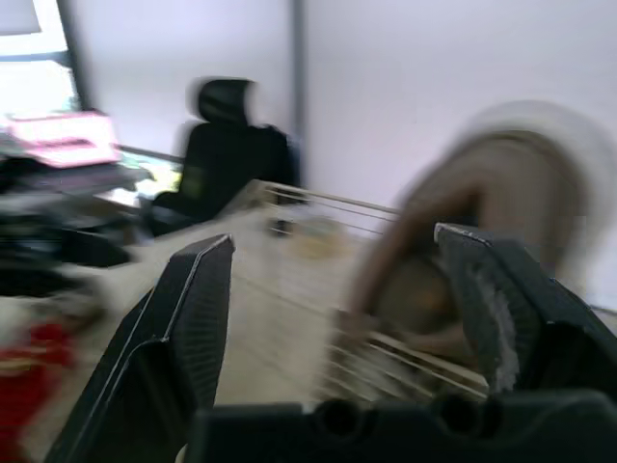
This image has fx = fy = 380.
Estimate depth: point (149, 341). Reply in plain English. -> 6.3 cm from the camera.
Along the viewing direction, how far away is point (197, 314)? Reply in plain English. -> The camera is 7.3 cm from point (197, 314).
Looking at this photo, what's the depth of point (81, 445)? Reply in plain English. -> I'd estimate 5.6 cm.
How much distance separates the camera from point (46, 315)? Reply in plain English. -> It's roughly 45.5 cm from the lens.
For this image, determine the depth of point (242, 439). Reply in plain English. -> Point (242, 439) sits about 5.1 cm away.
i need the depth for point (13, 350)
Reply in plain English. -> The camera is 37.1 cm from point (13, 350).
